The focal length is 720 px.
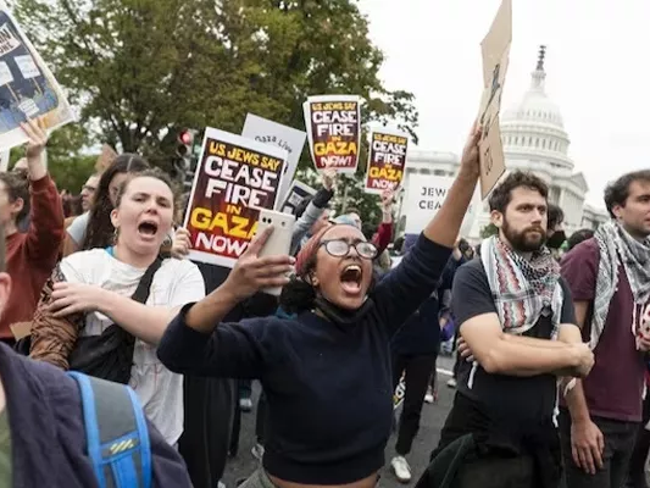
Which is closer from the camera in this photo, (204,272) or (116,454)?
(116,454)

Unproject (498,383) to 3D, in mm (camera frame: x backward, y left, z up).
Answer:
(-2731, -663, -534)

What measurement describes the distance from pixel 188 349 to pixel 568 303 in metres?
1.69

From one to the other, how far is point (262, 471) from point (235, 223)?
3.79ft

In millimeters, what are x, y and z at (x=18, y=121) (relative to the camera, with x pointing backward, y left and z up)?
(-3368, 1433, 574)

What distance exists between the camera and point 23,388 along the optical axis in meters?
1.22

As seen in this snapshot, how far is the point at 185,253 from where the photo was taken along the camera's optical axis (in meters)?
3.03

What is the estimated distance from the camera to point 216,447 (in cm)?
308

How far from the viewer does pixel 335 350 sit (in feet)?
7.83

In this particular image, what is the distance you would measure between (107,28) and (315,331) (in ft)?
61.5

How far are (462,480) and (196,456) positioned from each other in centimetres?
109

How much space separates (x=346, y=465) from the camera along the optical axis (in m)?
2.34

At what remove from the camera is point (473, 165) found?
8.14ft

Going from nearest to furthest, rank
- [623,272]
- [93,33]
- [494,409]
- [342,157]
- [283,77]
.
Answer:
[494,409] → [623,272] → [342,157] → [93,33] → [283,77]

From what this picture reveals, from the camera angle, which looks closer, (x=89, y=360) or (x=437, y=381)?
(x=89, y=360)

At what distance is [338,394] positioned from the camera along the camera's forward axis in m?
2.32

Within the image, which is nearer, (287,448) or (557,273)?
(287,448)

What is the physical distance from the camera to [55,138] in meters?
28.2

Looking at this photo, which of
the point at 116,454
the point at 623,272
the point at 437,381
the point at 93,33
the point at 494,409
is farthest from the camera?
the point at 93,33

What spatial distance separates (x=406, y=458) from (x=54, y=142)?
25.8 meters

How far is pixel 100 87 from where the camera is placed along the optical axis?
62.6 ft

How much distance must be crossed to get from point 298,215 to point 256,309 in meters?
2.56

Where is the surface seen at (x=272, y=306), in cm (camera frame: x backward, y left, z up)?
(-367, 27, -32)
